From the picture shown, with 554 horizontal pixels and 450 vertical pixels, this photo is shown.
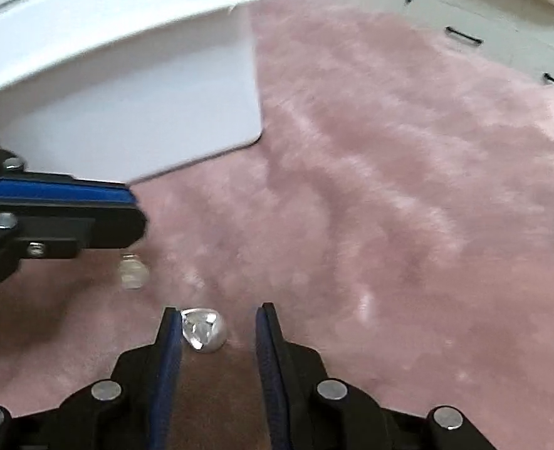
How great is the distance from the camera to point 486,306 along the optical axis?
147 millimetres

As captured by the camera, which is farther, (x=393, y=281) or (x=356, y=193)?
(x=356, y=193)

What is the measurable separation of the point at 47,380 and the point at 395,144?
22.3cm

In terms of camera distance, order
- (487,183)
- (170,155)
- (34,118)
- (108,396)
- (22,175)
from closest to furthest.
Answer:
(108,396) < (22,175) < (34,118) < (487,183) < (170,155)

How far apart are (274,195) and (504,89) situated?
19.5 centimetres

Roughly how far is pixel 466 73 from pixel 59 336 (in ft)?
1.04

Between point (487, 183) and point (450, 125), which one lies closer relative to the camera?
point (487, 183)

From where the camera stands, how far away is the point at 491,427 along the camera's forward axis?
113mm

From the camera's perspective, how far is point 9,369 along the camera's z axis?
0.465 ft

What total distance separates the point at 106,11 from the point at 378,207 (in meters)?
0.27

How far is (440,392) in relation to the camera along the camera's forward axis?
0.13 m

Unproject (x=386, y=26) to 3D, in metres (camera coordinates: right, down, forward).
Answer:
(0.104, -0.174, 0.303)

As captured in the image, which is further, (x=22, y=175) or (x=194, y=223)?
(x=194, y=223)

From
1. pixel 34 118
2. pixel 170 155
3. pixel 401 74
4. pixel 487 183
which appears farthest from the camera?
pixel 401 74

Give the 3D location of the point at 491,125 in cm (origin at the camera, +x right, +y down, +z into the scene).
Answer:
(14.1, -6.2, 21.7)

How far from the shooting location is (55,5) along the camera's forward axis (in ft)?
0.79

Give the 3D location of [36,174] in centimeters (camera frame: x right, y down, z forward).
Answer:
(-8.6, -1.8, 11.8)

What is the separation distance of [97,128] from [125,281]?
8.2cm

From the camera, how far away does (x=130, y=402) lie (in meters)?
0.07

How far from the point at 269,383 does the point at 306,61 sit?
9.79 inches

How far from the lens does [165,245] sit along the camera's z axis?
0.635ft

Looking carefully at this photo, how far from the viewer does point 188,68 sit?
0.588 ft

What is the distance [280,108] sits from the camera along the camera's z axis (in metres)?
0.25
